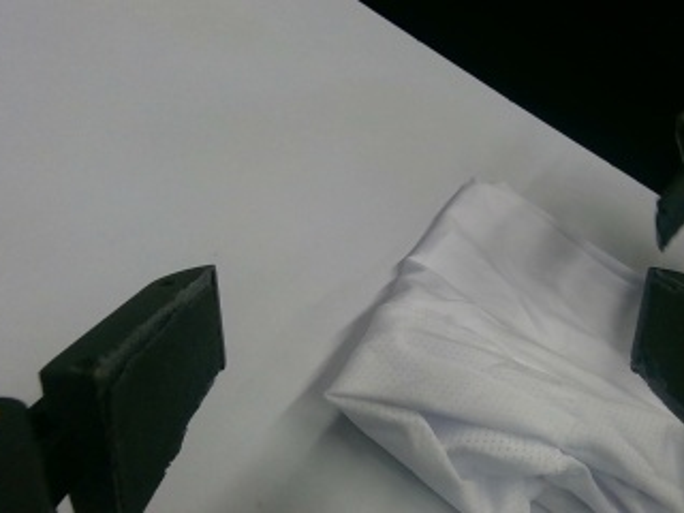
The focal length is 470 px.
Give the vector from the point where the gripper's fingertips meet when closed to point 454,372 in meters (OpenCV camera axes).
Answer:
(0.020, 0.034, 0.051)

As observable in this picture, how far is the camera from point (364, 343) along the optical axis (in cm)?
17.3

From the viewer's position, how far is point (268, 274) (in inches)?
8.18

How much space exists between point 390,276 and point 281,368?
8.0 cm

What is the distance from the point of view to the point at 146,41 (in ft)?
1.03

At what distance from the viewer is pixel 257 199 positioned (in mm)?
240

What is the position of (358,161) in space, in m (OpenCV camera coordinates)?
(0.011, -0.061, 0.296)

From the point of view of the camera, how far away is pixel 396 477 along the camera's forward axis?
157 mm

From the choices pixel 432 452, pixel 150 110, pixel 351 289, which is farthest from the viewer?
pixel 150 110

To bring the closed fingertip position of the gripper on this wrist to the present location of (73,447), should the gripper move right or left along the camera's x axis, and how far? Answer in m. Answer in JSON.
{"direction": "left", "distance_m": 0.055}

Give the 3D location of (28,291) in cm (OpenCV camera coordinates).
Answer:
(-10.6, 1.2, 16.8)

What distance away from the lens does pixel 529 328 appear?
23.8 cm

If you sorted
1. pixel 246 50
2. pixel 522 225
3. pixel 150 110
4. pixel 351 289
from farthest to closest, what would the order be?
pixel 246 50 > pixel 522 225 > pixel 150 110 > pixel 351 289

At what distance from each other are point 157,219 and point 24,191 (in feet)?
0.16

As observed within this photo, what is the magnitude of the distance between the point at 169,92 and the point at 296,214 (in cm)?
11.3

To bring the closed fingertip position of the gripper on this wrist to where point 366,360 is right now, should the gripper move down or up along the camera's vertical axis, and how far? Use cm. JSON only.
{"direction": "down", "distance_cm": 3.0}

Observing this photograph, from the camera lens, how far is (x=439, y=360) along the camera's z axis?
0.17 meters

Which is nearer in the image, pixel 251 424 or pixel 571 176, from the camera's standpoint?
pixel 251 424

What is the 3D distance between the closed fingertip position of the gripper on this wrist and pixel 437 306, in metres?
0.08

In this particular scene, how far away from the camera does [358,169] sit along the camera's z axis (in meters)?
0.29

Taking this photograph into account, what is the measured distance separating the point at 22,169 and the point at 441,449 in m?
0.20

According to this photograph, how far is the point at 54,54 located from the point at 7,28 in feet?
0.11

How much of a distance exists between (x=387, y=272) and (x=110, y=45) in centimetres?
22.2

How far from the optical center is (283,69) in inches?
13.71

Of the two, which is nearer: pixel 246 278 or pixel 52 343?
pixel 52 343

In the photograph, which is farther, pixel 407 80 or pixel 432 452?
pixel 407 80

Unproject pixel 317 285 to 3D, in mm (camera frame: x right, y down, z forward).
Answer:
(-11, 13, 213)
